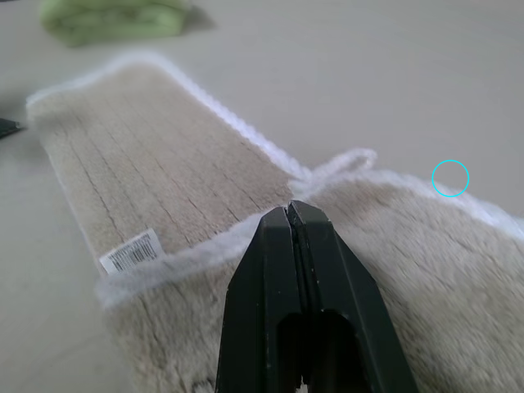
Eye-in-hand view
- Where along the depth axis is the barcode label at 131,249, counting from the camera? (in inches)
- 4.5 in
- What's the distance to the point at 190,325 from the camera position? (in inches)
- 3.3 in
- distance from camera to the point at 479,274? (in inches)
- 3.4 in
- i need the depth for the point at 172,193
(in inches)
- 5.5 in
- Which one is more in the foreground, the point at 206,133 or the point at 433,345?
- the point at 433,345
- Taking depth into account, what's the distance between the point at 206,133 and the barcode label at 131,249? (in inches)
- 3.7 in
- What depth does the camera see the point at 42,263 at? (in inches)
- 5.5 in
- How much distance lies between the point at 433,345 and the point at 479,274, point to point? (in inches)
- 1.0 in
